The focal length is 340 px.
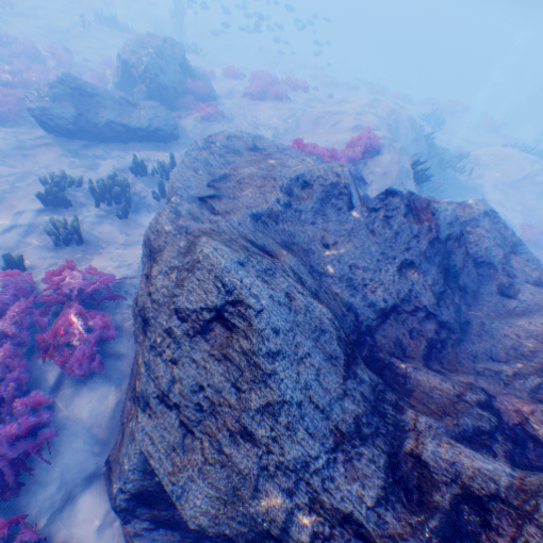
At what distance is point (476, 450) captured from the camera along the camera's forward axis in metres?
3.58

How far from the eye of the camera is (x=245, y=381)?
163 inches

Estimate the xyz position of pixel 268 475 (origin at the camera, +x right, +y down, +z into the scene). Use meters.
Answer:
(-0.03, 2.36, 3.79)

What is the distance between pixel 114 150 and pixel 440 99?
59623 millimetres

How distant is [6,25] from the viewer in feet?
68.5

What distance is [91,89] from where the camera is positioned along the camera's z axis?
13.0 m

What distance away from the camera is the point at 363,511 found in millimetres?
3433

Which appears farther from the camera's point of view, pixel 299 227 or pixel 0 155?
pixel 0 155

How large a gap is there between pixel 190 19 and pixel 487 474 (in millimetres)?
48382

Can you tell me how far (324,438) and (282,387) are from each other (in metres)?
0.75

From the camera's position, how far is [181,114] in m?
15.3

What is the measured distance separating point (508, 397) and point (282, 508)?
3.47 meters

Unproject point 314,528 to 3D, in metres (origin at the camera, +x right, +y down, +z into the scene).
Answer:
(0.47, 2.77, 3.49)

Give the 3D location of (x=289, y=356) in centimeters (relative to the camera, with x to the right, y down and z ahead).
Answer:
(21, 103, 404)

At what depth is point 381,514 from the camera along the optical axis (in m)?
3.40

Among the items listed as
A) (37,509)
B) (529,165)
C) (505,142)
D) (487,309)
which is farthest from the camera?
(505,142)

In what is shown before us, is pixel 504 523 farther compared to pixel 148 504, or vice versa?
pixel 148 504

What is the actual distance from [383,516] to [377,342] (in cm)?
255

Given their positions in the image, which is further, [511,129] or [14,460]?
[511,129]

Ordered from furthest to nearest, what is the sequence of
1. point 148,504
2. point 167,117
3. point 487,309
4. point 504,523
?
point 167,117 → point 487,309 → point 148,504 → point 504,523

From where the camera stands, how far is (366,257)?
6.18 meters

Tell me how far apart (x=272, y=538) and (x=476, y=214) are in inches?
311

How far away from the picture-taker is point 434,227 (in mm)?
6516
